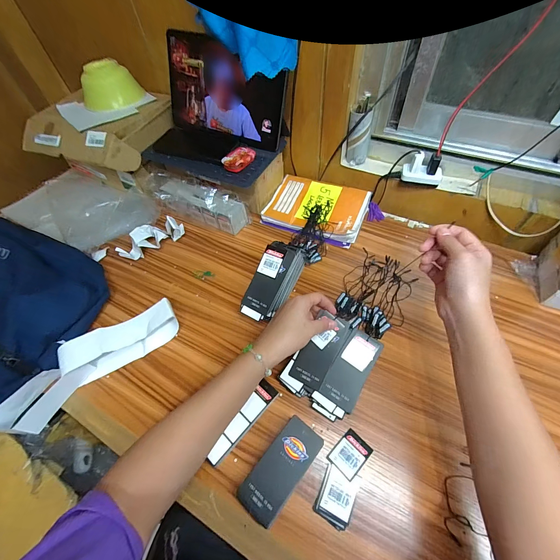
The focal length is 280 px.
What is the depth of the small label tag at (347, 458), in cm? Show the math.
Opposite edges: (364, 440), (338, 469)
Real size ≈ 5.0 cm
Apparent size = sqrt((364 - 338)^2 + (469 - 440)^2) = 39 px
Depth = focal length * real size / apparent size = 280 * 5.0 / 39 = 35.9 cm
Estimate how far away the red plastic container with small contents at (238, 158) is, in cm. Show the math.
Opposite edges: (225, 169), (253, 149)
Real size ≈ 6.8 cm
Apparent size = sqrt((253 - 225)^2 + (169 - 149)^2) = 34 px
Depth = focal length * real size / apparent size = 280 * 6.8 / 34 = 56.0 cm
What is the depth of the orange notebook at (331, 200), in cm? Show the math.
Opposite edges: (270, 199), (363, 222)
Real size ≈ 20.7 cm
Apparent size = sqrt((363 - 270)^2 + (222 - 199)^2) = 96 px
Depth = focal length * real size / apparent size = 280 * 20.7 / 96 = 60.4 cm
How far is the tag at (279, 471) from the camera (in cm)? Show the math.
Opposite edges: (312, 428), (250, 515)
Real size ≈ 13.2 cm
Apparent size = sqrt((312 - 250)^2 + (515 - 428)^2) = 107 px
Depth = focal length * real size / apparent size = 280 * 13.2 / 107 = 34.5 cm
